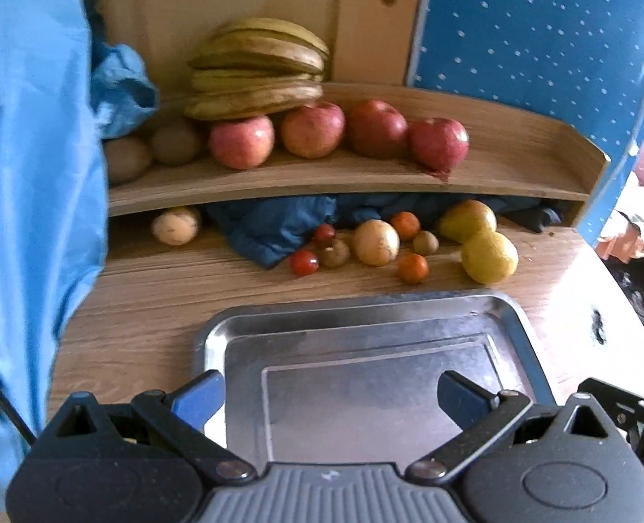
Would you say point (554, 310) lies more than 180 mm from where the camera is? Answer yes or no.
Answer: yes
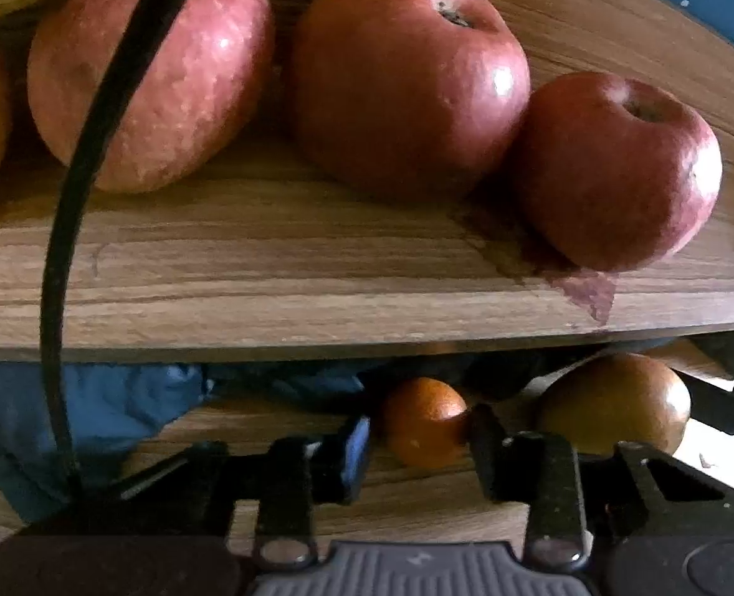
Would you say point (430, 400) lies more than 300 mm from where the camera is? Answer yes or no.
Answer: no
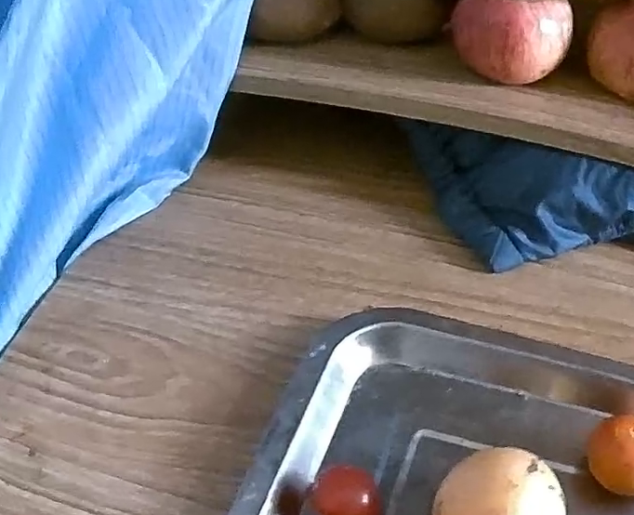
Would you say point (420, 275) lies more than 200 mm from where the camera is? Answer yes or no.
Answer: yes
